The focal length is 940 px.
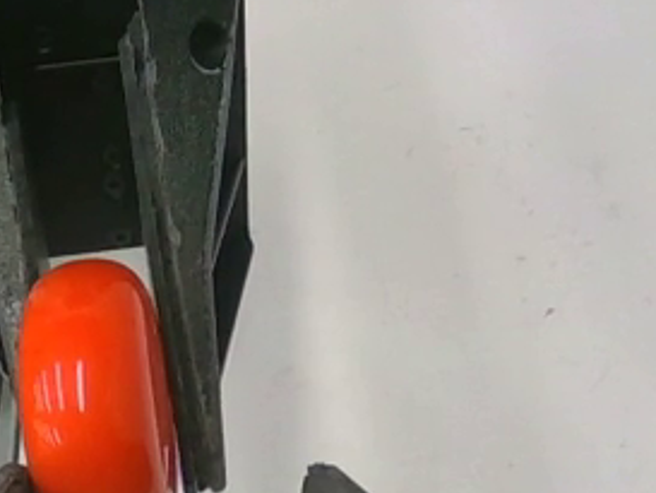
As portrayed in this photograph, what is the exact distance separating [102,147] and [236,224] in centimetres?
3.6

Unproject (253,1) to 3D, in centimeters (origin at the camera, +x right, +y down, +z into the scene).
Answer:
(-5.3, -16.4, 65.8)

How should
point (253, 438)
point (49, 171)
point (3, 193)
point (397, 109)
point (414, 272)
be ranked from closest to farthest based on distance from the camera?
1. point (3, 193)
2. point (49, 171)
3. point (253, 438)
4. point (414, 272)
5. point (397, 109)

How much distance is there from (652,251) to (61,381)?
434mm

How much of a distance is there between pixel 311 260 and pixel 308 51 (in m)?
0.169

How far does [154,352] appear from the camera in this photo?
0.476 feet

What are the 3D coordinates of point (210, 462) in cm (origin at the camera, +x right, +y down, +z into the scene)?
(-2.1, 3.9, 16.6)

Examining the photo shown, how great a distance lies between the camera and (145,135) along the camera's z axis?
0.581ft

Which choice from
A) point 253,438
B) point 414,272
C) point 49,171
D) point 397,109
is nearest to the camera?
point 49,171

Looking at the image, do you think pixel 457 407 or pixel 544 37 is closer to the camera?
pixel 457 407

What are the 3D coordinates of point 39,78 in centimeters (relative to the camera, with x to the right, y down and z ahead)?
(-6.1, -3.6, 19.6)

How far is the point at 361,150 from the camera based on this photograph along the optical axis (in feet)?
1.859

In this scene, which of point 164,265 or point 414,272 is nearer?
point 164,265

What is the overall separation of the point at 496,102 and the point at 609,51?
0.254ft

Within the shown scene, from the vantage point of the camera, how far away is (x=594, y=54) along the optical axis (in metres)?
0.606

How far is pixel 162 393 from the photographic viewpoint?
0.146m

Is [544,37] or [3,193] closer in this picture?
[3,193]

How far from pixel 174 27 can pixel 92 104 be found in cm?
3.8

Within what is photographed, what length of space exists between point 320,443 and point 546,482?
0.104 meters

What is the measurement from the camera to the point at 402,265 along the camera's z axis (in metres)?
0.513

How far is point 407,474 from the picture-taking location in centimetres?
43.7

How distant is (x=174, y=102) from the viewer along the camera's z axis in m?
0.173

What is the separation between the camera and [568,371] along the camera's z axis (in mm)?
469
